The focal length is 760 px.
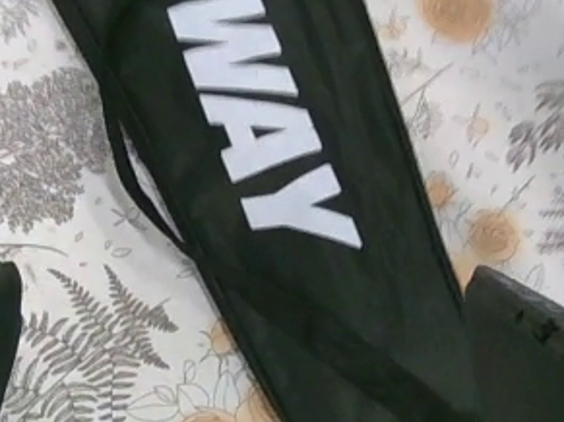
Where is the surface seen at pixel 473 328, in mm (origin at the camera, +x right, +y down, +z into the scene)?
(36, 22, 145)

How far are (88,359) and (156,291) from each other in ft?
0.153

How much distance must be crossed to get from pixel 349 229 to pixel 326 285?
0.030 metres

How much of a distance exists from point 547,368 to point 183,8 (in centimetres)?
33.4

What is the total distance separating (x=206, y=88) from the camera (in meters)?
0.388

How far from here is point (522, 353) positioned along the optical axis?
0.120 metres

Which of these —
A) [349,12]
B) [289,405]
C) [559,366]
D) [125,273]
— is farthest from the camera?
[349,12]

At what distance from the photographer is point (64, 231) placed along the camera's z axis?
15.11 inches

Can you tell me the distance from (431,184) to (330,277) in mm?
94

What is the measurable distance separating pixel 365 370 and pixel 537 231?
0.136 metres

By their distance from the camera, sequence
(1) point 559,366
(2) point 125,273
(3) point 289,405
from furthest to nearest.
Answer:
(2) point 125,273
(3) point 289,405
(1) point 559,366

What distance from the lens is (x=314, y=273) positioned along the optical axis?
1.186ft

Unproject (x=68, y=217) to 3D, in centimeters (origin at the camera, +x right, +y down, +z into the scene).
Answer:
(-11.0, 0.3, 38.6)

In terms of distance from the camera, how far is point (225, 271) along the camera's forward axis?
0.368 m

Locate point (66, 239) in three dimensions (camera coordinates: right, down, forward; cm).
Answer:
(-11.0, 1.4, 38.3)

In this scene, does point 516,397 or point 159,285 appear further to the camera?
point 159,285

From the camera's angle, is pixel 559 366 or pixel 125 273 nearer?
pixel 559 366

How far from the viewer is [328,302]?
35.7 cm

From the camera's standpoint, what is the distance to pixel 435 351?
1.160 feet

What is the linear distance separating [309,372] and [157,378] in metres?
0.075

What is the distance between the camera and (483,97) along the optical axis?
43.7 centimetres

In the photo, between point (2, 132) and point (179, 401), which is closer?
point (179, 401)

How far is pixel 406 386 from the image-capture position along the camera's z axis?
34.8 cm
